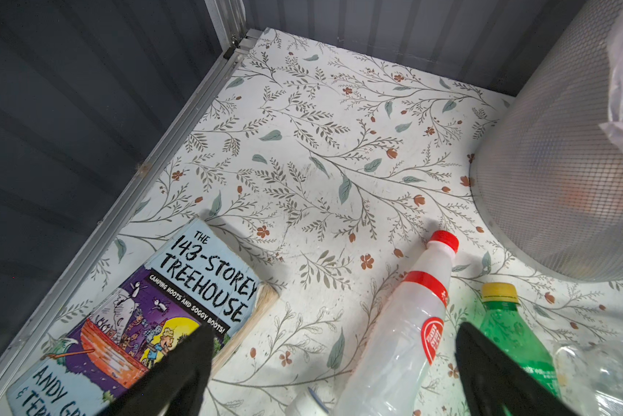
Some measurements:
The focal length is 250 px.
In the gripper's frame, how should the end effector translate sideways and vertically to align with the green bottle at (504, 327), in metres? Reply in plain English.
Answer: The sideways and vertical offset from the gripper's axis to the green bottle at (504, 327) is 0.159 meters to the right and 0.113 meters down.
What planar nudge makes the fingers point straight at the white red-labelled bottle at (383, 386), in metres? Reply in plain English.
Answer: About 0.041 meters to the right and 0.125 meters down.
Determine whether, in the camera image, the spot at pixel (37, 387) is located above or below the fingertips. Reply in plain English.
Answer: In the camera image, the spot at pixel (37, 387) is below the fingertips.
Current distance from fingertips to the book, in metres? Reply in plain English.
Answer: Around 0.206 meters, I'd say.
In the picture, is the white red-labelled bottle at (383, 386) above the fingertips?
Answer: No.
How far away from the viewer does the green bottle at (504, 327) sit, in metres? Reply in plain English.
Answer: Looks like 0.225 meters.
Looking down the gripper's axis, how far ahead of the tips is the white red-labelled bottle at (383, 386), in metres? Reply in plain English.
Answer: Something like 0.050 meters.
